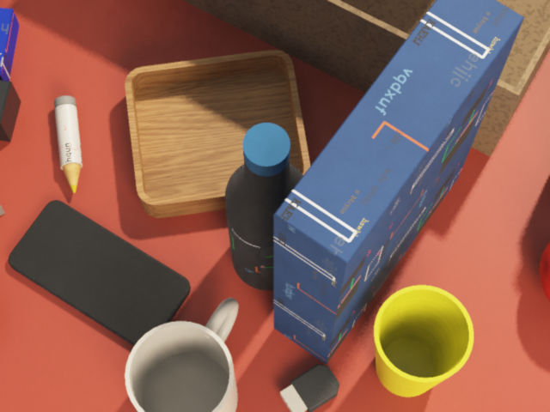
Looking through the camera, the mug at pixel column 185, row 366 is about 35.6 inches away.
The distance from the camera to the cup at pixel column 420, row 339 is 35.6 inches.
The marker at pixel column 68, row 138 has a depth from the camera of 37.6 inches.
Out of the spot at pixel column 387, row 87 and the plug at pixel column 311, row 390, closest to the camera is the spot at pixel column 387, row 87.
